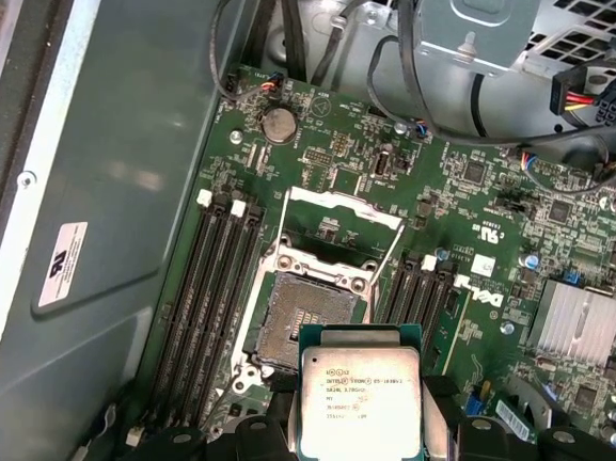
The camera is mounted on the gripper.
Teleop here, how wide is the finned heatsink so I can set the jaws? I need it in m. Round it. Looks like 0.05 meters.
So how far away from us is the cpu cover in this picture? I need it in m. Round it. 0.26 meters, roughly.
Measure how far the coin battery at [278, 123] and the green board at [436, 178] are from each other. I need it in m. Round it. About 0.10 meters apart.
